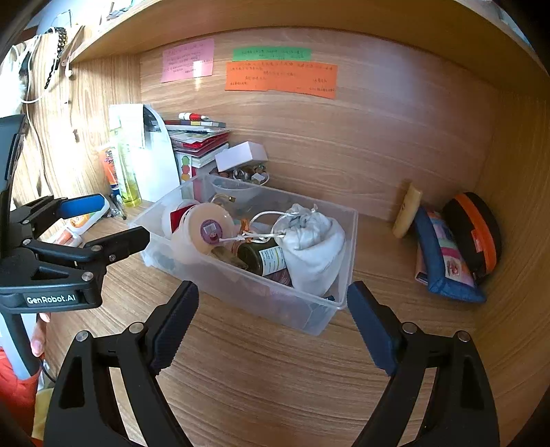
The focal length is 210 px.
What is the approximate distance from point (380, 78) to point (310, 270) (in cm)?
32.0

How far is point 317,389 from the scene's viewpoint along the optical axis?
0.516ft

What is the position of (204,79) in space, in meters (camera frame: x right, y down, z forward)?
(-0.137, -0.303, 0.338)

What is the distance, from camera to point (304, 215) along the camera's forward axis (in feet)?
0.757

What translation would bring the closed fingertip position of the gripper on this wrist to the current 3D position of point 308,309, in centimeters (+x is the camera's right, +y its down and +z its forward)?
(3.1, 3.4, 4.5)

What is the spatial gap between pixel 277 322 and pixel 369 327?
0.155 meters

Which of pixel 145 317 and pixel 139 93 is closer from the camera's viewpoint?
pixel 145 317

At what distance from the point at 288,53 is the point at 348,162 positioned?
0.226 meters

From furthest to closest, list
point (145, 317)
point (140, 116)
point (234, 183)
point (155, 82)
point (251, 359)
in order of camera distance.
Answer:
1. point (155, 82)
2. point (234, 183)
3. point (140, 116)
4. point (145, 317)
5. point (251, 359)

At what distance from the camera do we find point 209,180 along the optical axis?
34.0cm

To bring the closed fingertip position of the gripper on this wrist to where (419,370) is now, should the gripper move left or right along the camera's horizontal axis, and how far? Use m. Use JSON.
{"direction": "right", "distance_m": 0.047}

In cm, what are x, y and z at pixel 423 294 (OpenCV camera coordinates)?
(22.6, 9.8, 24.5)

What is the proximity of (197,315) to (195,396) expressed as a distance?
9.6 cm

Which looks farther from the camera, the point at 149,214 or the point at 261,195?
the point at 261,195

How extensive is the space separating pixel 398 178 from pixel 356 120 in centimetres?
13.0

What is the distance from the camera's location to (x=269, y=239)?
0.218 m

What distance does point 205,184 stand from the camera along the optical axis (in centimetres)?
34.6

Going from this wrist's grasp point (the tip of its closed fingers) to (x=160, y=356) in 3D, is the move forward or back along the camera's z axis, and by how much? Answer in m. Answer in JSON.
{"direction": "back", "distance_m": 0.070}

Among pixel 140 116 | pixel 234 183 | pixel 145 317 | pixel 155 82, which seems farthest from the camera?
pixel 155 82

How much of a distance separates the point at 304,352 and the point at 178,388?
133mm

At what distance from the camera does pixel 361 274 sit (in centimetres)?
27.9

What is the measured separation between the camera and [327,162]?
37.0 centimetres

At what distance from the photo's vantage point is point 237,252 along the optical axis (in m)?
0.226

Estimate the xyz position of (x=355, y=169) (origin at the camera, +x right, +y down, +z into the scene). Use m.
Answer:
(0.154, -0.108, 0.356)

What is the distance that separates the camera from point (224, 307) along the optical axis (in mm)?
230

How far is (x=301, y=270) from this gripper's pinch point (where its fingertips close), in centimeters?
8.0
